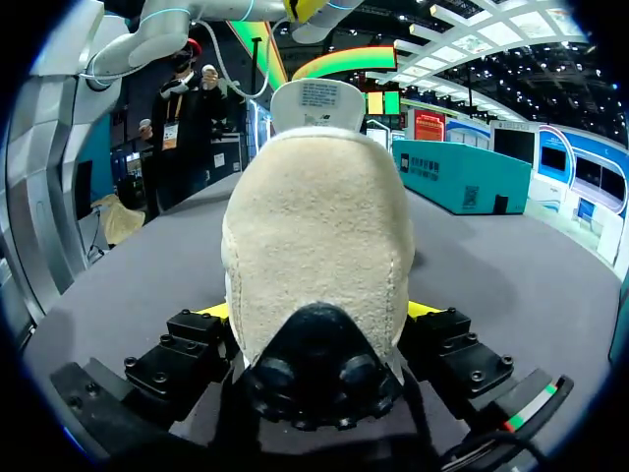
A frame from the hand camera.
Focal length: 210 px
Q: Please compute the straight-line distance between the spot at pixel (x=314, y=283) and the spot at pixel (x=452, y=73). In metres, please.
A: That's roughly 8.138 metres.
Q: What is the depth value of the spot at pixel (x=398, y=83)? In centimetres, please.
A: Roughly 577.5 centimetres.
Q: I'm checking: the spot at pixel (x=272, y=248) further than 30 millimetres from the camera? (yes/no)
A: Yes
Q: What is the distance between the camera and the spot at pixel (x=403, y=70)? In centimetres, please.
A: I'd say 529.2 centimetres.
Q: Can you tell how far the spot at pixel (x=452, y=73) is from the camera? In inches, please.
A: Somewhere near 176.2 inches.
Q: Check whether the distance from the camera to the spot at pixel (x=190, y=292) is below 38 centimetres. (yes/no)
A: Yes
